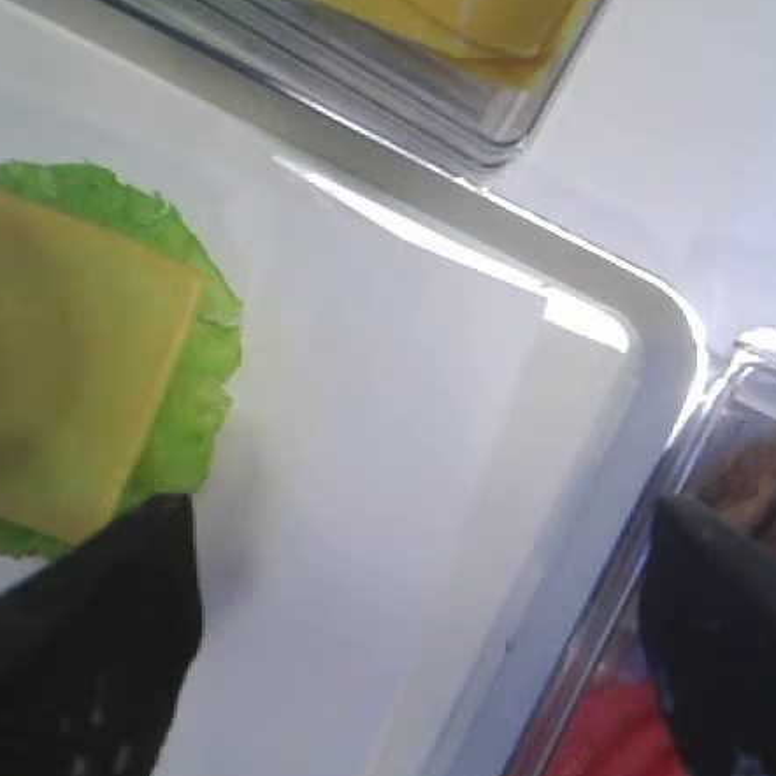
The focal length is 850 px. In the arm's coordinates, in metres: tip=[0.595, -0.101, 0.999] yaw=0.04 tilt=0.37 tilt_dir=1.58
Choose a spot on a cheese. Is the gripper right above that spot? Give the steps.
Cheese: pixel (25, 330)
Spot straight below the gripper: (415, 453)
Gap right in the image ≈ -0.107 m
Gap up in the image ≈ 0.038 m
Image right, in the arm's axes = (cos(yaw), sin(yaw)) = (cos(0.04), sin(0.04)) = (0.999, 0.040)
Image up, in the arm's axes = (-sin(yaw), cos(yaw)) = (-0.040, 0.999)
Move = gap right × image right + gap up × image up = -0.107 × (0.999, 0.040) + 0.038 × (-0.040, 0.999) = (-0.108, 0.034) m
New position = tip + move = (0.595, -0.101) + (-0.108, 0.034) = (0.487, -0.067) m
Length of the move = √((-0.108)² + 0.034²) = 0.113 m
Lined up (within 0.02 m)? 0.113 ≥ 0.02, so no
